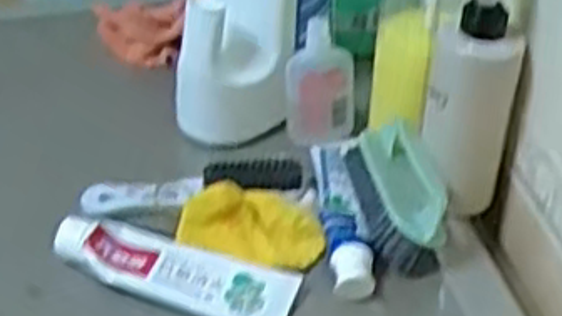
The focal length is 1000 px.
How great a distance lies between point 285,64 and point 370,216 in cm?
16.8

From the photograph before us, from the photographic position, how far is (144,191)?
0.85 meters

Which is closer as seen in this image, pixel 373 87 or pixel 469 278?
pixel 469 278

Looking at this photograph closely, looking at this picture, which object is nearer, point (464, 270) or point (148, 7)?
point (464, 270)

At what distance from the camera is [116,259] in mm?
766

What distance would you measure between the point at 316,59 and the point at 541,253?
25.6 centimetres

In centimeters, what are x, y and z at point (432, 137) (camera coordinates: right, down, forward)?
(12.4, -1.7, 82.7)

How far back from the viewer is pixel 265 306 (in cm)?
74.6

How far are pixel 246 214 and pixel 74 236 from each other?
0.14 meters

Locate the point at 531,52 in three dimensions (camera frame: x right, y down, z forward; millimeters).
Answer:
(192, -81, 771)

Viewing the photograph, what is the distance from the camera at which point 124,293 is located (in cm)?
76.6

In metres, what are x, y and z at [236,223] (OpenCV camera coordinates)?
(-0.035, 0.052, 0.802)

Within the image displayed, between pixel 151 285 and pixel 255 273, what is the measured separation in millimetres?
79

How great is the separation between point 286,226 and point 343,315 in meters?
0.08

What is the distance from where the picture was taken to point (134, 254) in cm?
77.1

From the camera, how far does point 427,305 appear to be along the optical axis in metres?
0.80

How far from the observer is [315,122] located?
0.91 metres

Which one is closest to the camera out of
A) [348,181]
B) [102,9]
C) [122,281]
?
[122,281]

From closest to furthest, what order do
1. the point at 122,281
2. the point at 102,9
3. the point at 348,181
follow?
the point at 122,281
the point at 348,181
the point at 102,9

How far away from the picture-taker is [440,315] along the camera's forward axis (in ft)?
2.59

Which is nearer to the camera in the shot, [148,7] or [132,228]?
[132,228]

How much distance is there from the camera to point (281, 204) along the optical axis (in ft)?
2.66

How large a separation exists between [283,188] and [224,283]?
0.10m
